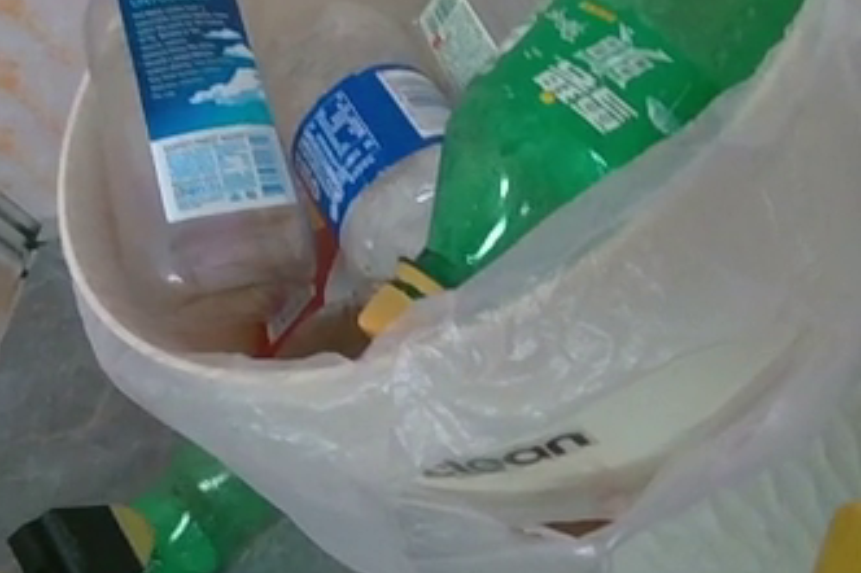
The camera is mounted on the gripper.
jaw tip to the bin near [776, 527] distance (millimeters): 312
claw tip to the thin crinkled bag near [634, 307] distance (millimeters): 114
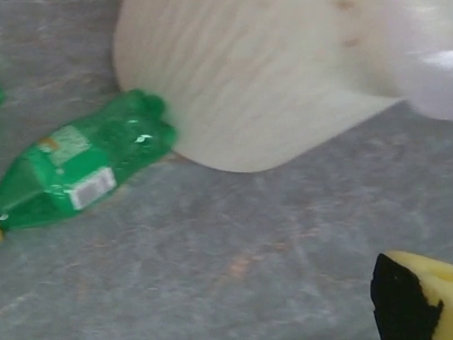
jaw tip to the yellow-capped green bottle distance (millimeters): 200
